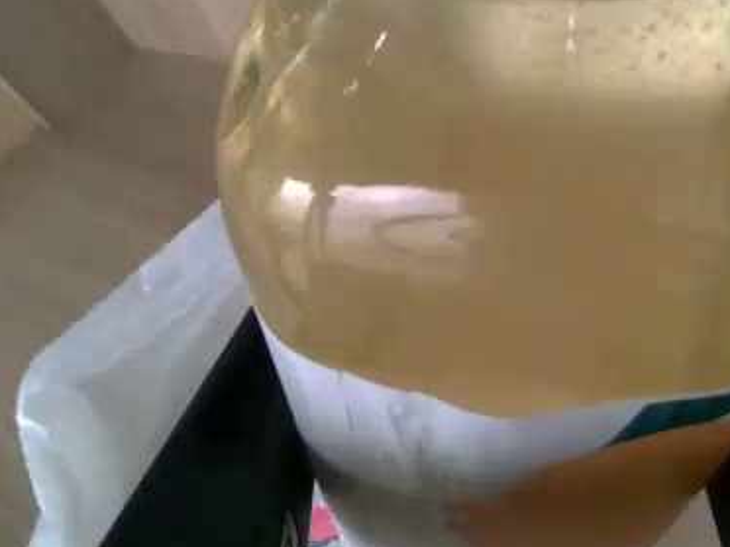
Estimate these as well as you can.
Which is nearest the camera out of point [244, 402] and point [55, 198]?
Point [244, 402]
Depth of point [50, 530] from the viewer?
38.0cm
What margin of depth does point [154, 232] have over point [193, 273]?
15.6cm
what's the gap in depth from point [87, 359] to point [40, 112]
33.3cm
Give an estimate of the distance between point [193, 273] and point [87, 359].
8.1cm
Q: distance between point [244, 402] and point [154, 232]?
52.3cm
